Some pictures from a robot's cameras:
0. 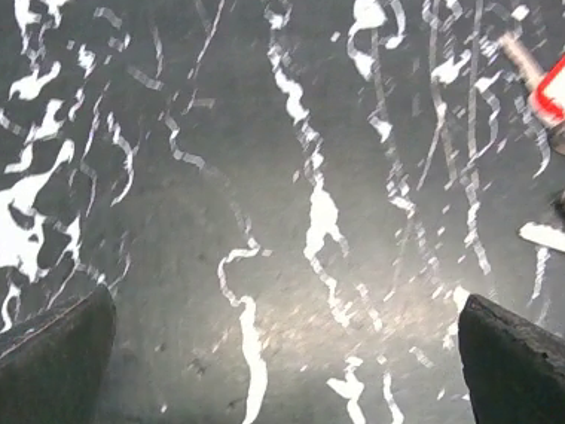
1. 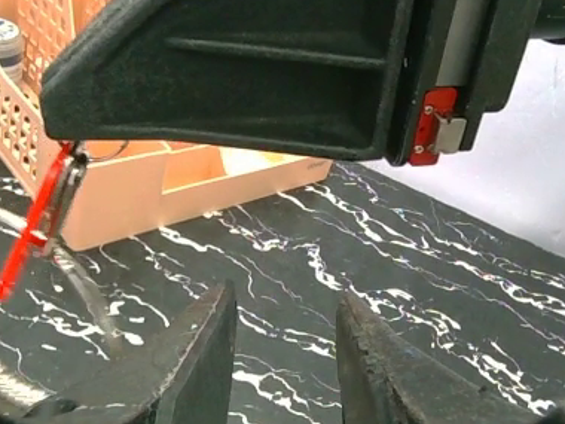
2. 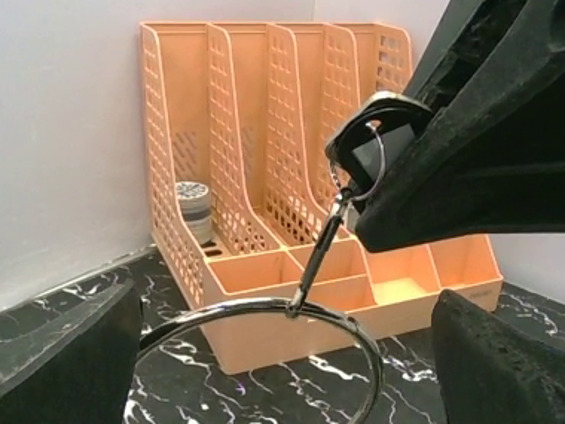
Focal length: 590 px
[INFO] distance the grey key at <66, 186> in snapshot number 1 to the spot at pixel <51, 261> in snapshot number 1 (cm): 36.1
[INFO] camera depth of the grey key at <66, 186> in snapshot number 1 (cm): 14.9
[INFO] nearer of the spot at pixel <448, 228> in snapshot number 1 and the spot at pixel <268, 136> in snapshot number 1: spot at pixel <268, 136> in snapshot number 1
